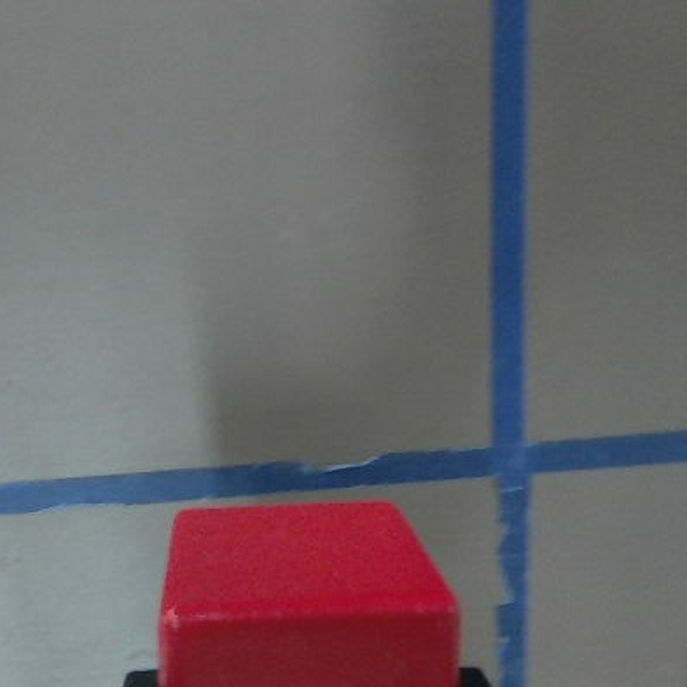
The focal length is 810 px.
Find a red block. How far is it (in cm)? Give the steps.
Position in the image: (310, 621)
Endpoints: (159, 671), (457, 671)
Span in pixels = 457 - 159 = 298 px
Actual span ≈ 4.9 cm
Distance from the camera = focal length · actual span / span in pixels = 810 · 4.9 / 298 = 13.3 cm
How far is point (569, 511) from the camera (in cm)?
25.2
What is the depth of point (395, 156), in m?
0.232
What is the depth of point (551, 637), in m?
0.260
